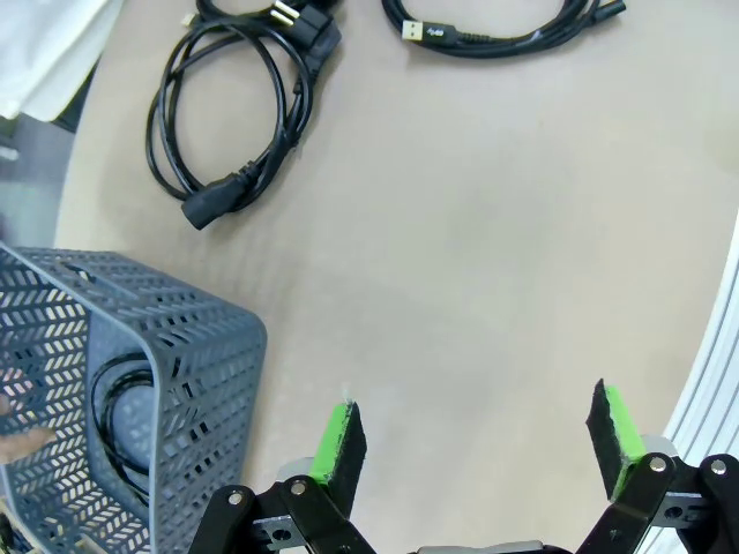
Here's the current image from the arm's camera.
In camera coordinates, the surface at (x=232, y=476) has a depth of 0.304 m.
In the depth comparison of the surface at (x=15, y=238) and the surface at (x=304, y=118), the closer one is the surface at (x=304, y=118).
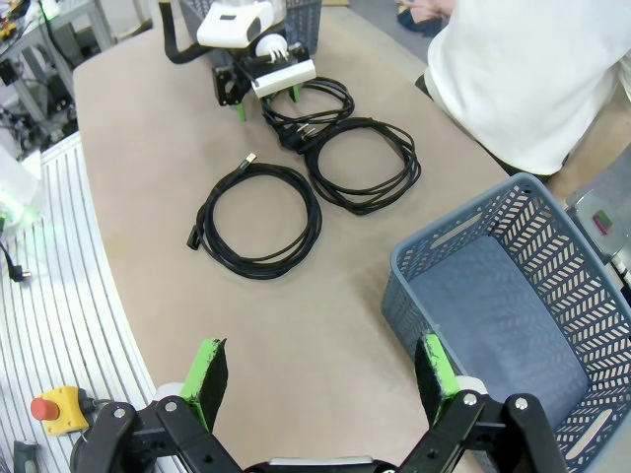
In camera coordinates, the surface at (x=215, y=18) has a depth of 0.348 m.
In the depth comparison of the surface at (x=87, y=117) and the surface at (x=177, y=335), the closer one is the surface at (x=177, y=335).
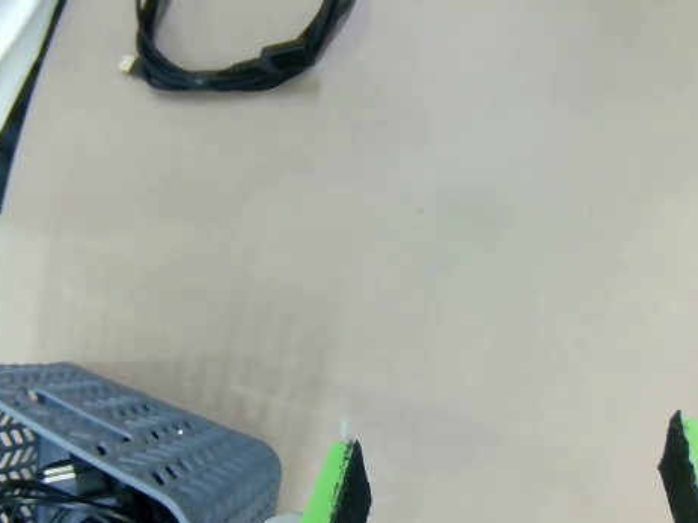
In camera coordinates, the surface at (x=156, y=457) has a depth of 0.250 m.
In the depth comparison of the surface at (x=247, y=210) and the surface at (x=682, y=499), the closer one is the surface at (x=682, y=499).
